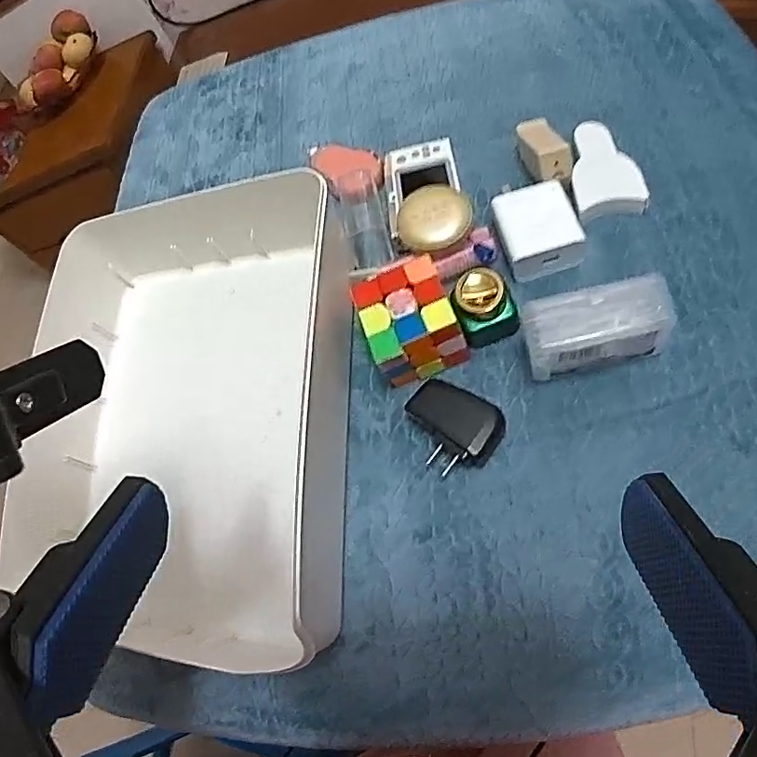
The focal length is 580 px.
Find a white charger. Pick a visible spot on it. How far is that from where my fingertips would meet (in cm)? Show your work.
Where the fingertips would meet: pixel (401, 472), depth ≈ 12.9 cm
White charger: pixel (538, 229), depth ≈ 37.6 cm
Ahead = object depth − fingertip depth = 37.6 − 12.9 = 24.7 cm
Right of the fingertips ≈ 9.4 cm
Down from the fingertips ≈ -9.4 cm
Total distance = √(ahead² + right² + down²) = √(24.7² + 9.4² + (-9.4)²) = 28.1 cm
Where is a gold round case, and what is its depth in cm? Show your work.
Pixel: (434, 217)
Edge pixels: (397, 230), (471, 207)
Size in pixels = √((471 − 397)² + (230 − 207)²) = 77 px
True size ≈ 5.3 cm
Depth = focal length × true size ÷ size in pixels = 580 × 5.3 ÷ 77 = 39.9 cm
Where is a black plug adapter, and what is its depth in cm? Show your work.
Pixel: (454, 417)
Edge pixels: (439, 378), (475, 465)
Size in pixels = √((475 − 439)² + (465 − 378)²) = 94 px
True size ≈ 5.9 cm
Depth = focal length × true size ÷ size in pixels = 580 × 5.9 ÷ 94 = 36.4 cm
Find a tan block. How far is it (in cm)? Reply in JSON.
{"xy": [543, 150], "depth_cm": 38.3}
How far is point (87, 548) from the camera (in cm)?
8.3
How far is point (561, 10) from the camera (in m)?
0.506
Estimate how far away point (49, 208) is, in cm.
111.4
